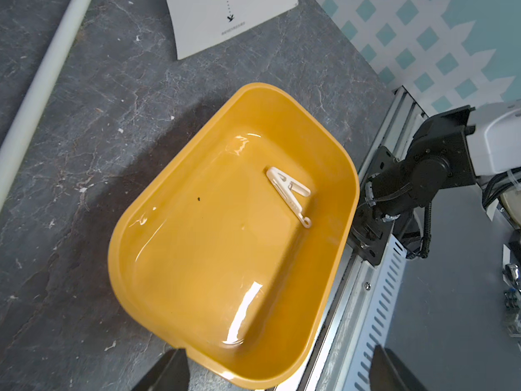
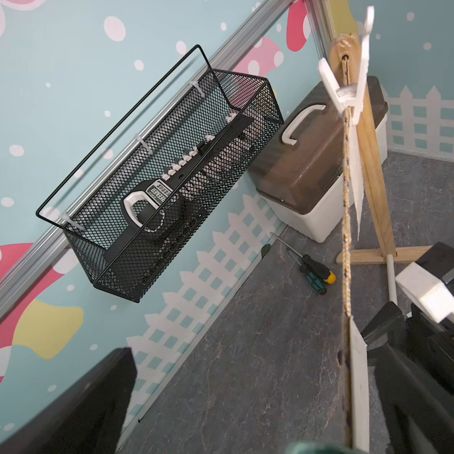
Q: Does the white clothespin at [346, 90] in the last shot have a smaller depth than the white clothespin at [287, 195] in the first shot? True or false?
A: true
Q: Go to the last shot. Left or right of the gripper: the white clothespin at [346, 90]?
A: right
